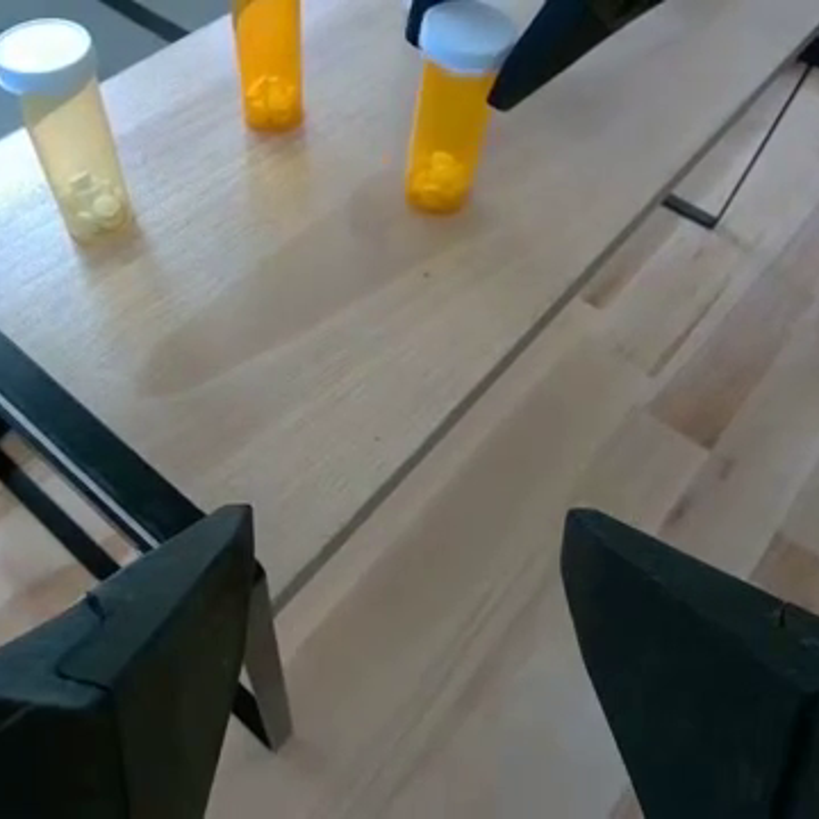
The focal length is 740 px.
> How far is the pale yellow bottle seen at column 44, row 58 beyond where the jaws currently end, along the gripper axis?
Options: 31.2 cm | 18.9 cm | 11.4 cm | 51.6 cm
11.4 cm
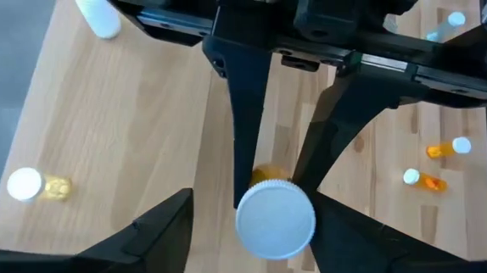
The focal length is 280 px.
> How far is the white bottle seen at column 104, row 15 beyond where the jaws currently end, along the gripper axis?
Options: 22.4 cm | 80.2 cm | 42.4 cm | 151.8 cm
22.4 cm
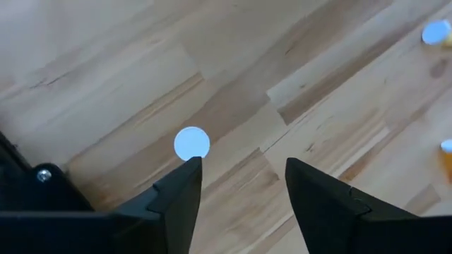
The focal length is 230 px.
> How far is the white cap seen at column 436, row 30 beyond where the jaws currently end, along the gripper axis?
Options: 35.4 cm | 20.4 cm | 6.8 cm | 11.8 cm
20.4 cm
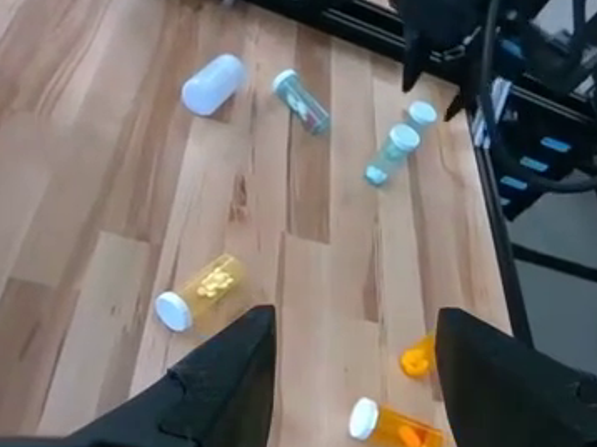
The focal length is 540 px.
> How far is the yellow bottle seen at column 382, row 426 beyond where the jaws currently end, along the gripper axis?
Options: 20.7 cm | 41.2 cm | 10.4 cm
20.7 cm
